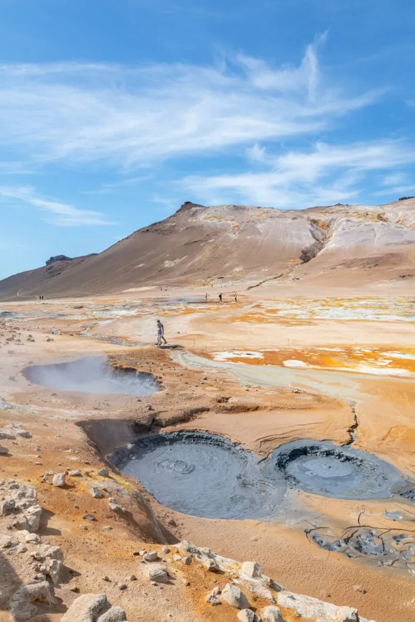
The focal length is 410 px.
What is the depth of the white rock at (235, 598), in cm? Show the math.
Opposite edges: (222, 590), (249, 606)
Physical size ≈ 29.4 cm
Size in the image = sqrt((249 - 222)^2 + (606 - 590)^2) = 31 px
Depth = focal length * physical size / size in the image = 410 * 29.4 / 31 = 388.8 cm
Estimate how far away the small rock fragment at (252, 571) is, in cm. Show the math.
Opposite edges: (240, 570), (261, 570)
Physical size ≈ 22.0 cm
Size in the image = 261 - 240 = 21 px
Depth = focal length * physical size / size in the image = 410 * 22.0 / 21 = 429.5 cm
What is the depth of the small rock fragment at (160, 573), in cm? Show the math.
Opposite edges: (147, 577), (170, 577)
Physical size ≈ 22.1 cm
Size in the image = 170 - 147 = 23 px
Depth = focal length * physical size / size in the image = 410 * 22.1 / 23 = 394.0 cm
